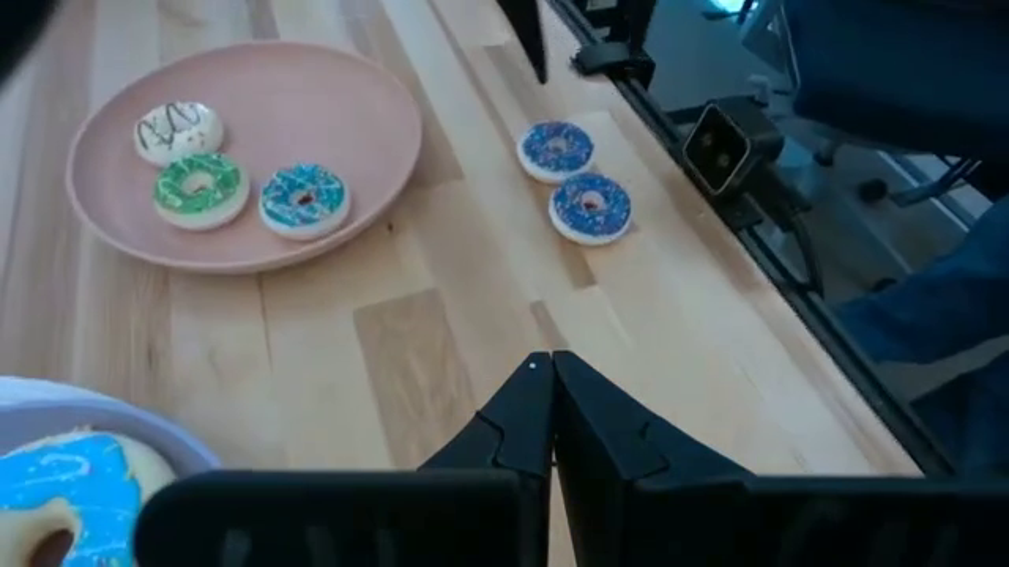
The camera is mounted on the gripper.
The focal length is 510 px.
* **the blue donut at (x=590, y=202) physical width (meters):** 0.047
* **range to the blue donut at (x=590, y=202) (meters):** 0.310
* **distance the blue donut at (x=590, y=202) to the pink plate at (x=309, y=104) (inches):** 8.0
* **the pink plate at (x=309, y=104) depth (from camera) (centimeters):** 34.6
